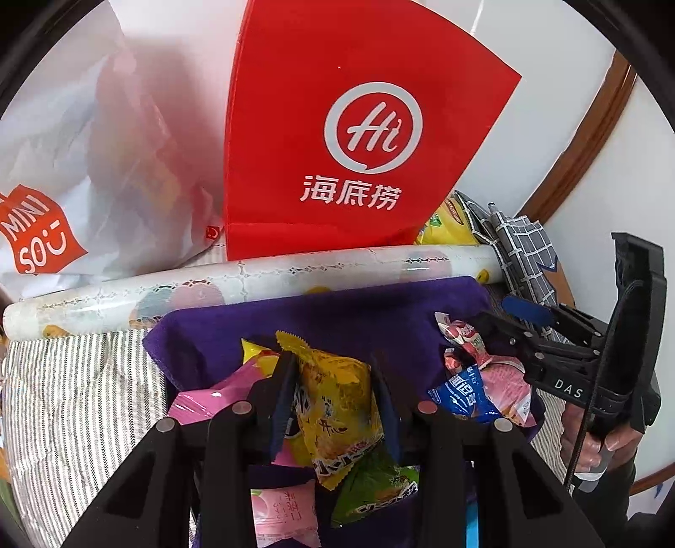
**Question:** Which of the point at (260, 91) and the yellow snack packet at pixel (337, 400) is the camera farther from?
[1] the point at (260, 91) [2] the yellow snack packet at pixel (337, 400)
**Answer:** 1

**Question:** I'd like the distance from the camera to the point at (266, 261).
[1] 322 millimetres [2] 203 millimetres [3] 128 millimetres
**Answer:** 2

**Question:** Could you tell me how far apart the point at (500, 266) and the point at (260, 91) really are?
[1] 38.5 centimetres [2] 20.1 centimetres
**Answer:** 1

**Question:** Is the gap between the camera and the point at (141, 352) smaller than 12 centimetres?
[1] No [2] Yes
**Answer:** 1

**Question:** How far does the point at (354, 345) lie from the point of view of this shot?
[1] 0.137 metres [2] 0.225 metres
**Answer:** 2

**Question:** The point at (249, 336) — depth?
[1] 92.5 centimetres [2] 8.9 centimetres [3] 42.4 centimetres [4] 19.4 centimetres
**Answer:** 4

